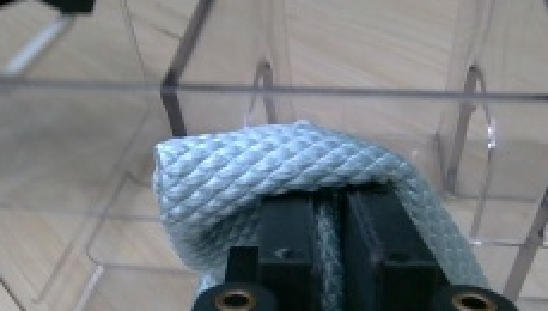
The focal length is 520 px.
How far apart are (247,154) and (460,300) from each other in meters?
0.044

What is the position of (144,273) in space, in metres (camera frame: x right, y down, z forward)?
(-0.057, 0.052, 0.227)

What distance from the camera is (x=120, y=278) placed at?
0.226 m

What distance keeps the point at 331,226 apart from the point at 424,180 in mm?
21

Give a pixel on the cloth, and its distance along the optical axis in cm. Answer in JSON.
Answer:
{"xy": [281, 173], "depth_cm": 9.4}

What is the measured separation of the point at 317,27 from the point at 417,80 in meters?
0.102

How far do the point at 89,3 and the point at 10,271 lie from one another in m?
0.125

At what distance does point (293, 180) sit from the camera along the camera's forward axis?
0.094 m

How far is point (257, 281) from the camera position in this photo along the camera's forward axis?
80 mm

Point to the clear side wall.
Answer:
(63,132)

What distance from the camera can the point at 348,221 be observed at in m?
0.090

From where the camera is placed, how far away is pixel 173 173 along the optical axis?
0.094 meters

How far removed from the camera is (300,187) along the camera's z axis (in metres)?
0.095

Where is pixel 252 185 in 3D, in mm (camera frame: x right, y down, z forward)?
(-4, 5, 94)

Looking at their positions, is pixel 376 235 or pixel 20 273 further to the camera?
pixel 20 273

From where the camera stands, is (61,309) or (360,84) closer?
(61,309)

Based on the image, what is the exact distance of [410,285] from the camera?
0.071 meters

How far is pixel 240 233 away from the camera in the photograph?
99mm

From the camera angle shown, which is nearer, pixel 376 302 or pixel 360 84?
pixel 376 302
